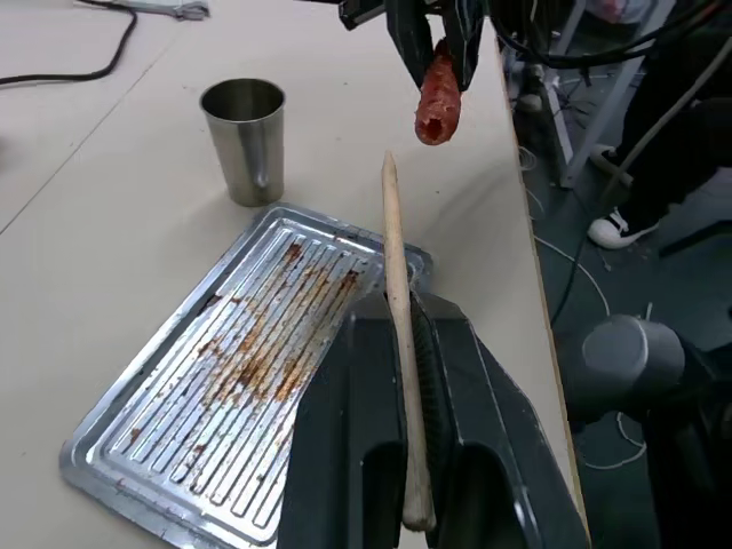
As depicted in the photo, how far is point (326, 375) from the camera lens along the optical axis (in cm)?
7.0

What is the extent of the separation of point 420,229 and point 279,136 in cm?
13.9

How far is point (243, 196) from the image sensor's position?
394 mm

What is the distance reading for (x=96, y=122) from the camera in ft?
1.519

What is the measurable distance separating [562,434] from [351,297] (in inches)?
6.48

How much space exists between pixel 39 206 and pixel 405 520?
0.432 m

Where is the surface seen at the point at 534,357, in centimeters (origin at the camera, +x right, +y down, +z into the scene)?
(11.7, 5.6, 30.6)

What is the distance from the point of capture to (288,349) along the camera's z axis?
0.991 feet

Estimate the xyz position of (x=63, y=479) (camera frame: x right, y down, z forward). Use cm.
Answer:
(-16.3, 11.1, 24.3)

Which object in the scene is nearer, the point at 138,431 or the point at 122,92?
the point at 138,431

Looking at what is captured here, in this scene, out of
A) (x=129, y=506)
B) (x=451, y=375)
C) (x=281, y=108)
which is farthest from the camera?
(x=281, y=108)

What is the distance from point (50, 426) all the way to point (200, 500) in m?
0.104

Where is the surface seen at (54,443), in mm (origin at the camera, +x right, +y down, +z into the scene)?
(-176, 96, 254)

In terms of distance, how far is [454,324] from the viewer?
0.248 ft

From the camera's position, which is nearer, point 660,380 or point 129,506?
point 129,506

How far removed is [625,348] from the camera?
1.452ft

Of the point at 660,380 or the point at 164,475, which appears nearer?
the point at 164,475

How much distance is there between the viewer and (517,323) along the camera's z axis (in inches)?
12.82

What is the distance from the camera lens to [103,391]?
275mm

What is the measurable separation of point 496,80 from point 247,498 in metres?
0.542

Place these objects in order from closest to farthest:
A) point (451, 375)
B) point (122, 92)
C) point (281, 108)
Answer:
point (451, 375), point (281, 108), point (122, 92)

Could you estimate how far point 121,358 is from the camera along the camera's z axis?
290 mm

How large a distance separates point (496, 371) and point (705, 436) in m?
0.416
